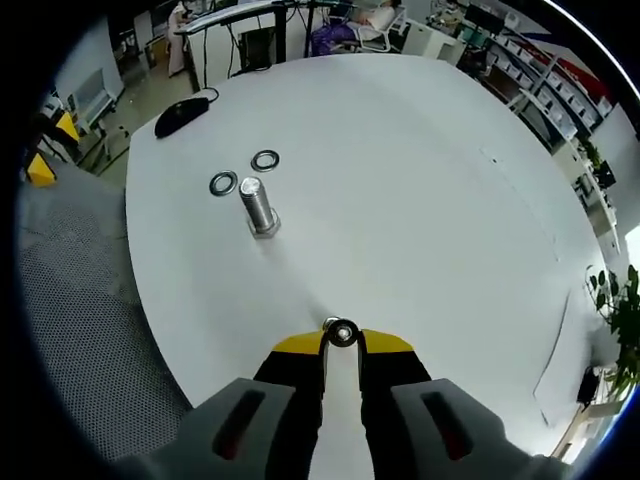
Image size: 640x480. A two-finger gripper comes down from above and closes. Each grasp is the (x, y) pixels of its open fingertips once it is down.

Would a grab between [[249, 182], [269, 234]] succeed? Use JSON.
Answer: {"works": true}

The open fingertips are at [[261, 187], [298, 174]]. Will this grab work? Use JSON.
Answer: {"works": false, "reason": "finger_hits_object"}

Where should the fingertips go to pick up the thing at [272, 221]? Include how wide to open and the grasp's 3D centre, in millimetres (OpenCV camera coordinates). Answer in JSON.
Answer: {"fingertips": [[234, 211], [284, 205]], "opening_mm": 44, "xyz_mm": [-63, -26, 169]}

